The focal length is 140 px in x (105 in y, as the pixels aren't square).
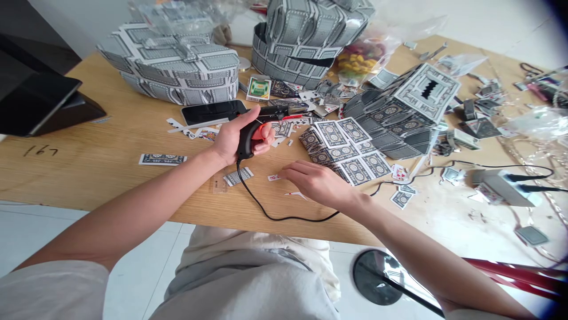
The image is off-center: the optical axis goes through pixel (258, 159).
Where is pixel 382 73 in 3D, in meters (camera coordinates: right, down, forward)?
(0.435, -0.401, 0.488)

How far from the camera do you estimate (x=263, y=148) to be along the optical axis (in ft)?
0.834

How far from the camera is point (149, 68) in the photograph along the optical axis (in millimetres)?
236

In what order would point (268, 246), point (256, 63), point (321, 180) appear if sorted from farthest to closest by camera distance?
point (256, 63)
point (268, 246)
point (321, 180)

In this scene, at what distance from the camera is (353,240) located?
29.2 cm

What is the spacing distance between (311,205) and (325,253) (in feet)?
0.891

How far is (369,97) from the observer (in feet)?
1.325

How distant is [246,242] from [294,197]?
20.0 cm

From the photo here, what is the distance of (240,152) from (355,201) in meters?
0.213

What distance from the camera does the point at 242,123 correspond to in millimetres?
204

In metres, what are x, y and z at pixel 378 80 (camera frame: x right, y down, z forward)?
(0.416, -0.363, 0.483)

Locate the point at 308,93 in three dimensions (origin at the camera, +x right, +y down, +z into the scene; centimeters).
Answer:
(13.9, -25.0, 39.7)

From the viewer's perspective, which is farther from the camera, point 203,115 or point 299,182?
point 203,115

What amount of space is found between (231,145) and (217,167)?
2.57 inches

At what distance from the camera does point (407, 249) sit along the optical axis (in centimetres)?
20.8

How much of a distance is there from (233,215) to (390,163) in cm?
44.7

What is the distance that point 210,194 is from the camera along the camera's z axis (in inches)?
10.86

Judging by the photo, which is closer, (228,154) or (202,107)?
(228,154)

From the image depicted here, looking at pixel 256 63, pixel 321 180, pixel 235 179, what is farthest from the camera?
pixel 256 63

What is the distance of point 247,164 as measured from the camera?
1.016 feet

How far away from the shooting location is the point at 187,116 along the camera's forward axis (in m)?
0.381

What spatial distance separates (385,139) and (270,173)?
315 millimetres

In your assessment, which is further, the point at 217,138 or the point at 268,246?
the point at 268,246
